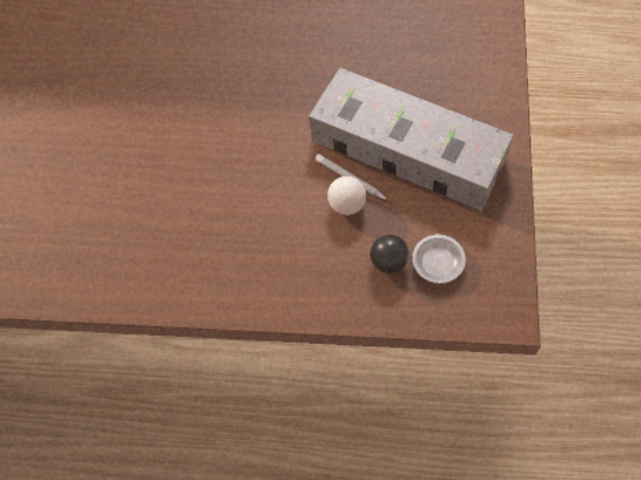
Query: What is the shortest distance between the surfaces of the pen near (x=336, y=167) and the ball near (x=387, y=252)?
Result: Approx. 56 mm.
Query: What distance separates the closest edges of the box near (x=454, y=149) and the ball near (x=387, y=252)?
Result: Approx. 84 mm.
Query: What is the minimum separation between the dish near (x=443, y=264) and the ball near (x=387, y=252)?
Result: Approx. 5 mm.
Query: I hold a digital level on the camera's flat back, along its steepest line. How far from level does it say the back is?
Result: Approx. 26°.
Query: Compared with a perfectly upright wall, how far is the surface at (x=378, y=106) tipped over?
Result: Approx. 90°.
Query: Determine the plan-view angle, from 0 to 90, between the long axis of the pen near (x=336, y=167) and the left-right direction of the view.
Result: Approx. 37°.
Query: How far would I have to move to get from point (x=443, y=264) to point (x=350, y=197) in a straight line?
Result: Approx. 129 mm.
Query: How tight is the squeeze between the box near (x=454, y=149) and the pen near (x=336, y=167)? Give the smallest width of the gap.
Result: Approx. 15 mm.
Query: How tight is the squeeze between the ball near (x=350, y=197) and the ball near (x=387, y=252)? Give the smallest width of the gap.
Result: Approx. 44 mm.
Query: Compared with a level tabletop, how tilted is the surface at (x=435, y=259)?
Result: Approx. 0°.
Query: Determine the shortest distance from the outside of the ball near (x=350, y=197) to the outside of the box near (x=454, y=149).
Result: Approx. 39 mm.
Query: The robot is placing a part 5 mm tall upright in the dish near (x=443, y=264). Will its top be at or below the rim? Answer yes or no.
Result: Yes.
